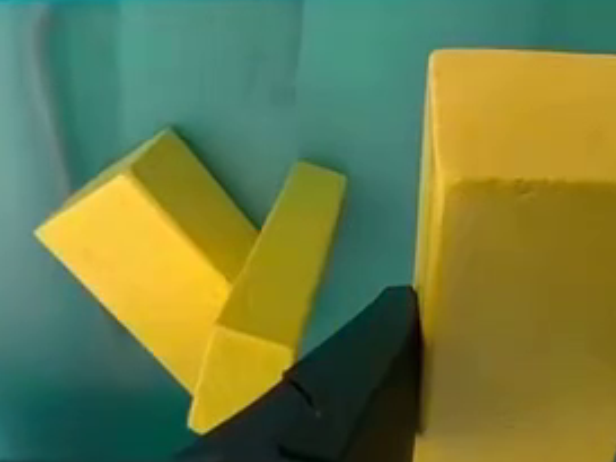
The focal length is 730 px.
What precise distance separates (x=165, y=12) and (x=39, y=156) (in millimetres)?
55

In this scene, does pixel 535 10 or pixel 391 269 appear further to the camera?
pixel 391 269

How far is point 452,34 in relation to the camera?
6.92 inches

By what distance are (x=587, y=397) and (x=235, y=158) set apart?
132 mm

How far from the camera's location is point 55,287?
0.23 m

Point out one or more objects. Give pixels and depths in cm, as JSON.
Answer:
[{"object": "yellow block", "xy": [553, 251], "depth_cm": 7.5}]

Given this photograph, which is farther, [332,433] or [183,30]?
[183,30]

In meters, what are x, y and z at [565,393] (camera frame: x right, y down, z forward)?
(0.032, 0.020, 0.088)

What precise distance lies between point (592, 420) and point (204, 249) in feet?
0.36

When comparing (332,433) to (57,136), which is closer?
(332,433)

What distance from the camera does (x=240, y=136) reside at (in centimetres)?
19.8

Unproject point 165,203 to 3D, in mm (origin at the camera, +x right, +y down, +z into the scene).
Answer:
(-32, -7, 178)

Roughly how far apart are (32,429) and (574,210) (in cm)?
21.6

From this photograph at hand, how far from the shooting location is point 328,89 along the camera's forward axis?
188mm

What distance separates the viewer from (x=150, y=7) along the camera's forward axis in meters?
0.18

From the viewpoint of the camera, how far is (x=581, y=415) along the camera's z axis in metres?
0.09

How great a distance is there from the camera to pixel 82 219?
17.9cm

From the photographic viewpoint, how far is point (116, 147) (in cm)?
20.6
